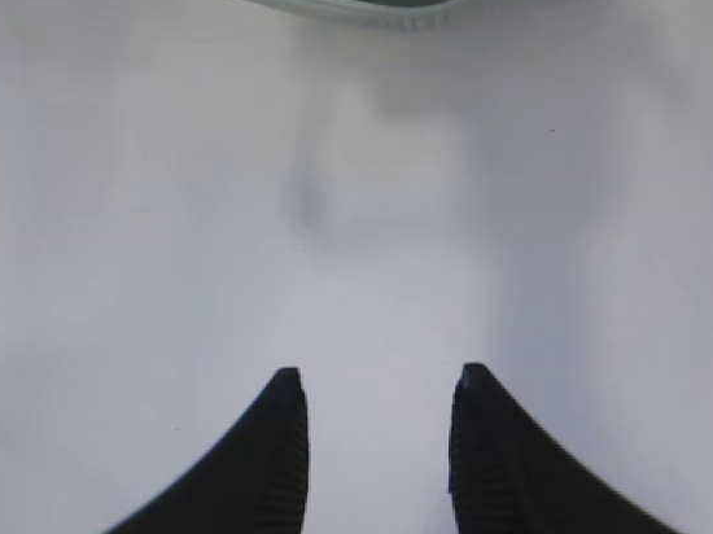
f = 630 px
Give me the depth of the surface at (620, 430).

Along the camera's viewing axis, the surface at (620, 430) is 32.0 centimetres out.

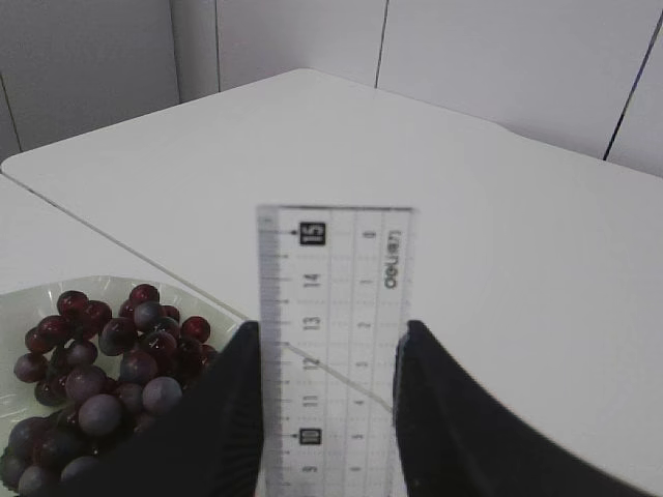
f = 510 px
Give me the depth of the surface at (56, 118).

Along the camera's viewing axis, the surface at (56, 118) is 100.3 centimetres out.

